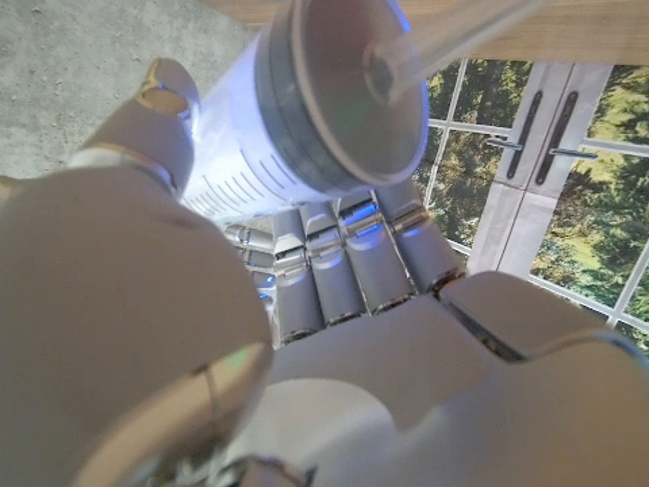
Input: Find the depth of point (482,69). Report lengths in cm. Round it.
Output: 52 cm
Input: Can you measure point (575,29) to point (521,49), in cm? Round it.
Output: 10 cm
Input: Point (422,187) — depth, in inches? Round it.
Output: 24 in
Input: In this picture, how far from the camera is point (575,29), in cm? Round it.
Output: 34 cm
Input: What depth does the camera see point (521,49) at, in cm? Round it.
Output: 44 cm
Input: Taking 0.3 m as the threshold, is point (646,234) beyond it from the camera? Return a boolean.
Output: true
